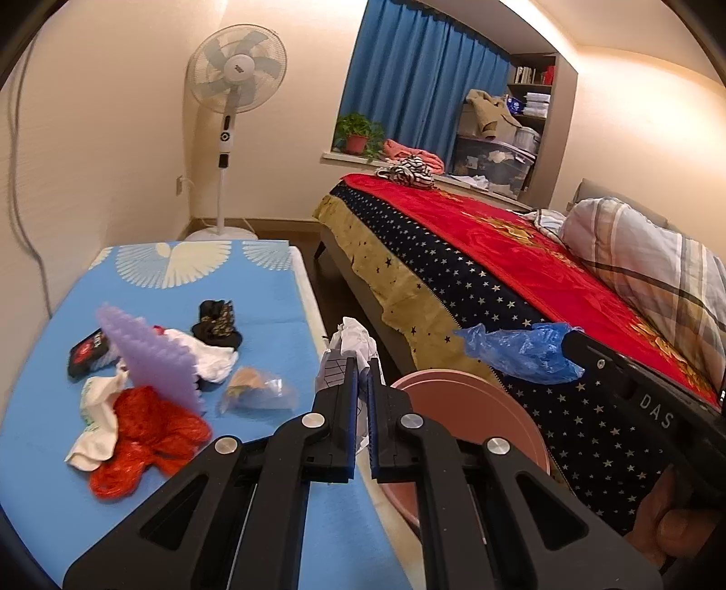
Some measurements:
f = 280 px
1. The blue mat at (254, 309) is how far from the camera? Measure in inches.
15.6 inches
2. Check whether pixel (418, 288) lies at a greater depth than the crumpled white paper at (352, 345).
Yes
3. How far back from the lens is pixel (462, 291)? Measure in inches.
18.1 inches
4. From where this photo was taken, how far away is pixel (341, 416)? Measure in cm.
8.0 centimeters
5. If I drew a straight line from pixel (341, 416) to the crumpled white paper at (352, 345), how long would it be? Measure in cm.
5.2 centimeters
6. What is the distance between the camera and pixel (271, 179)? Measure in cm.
141.1 centimeters
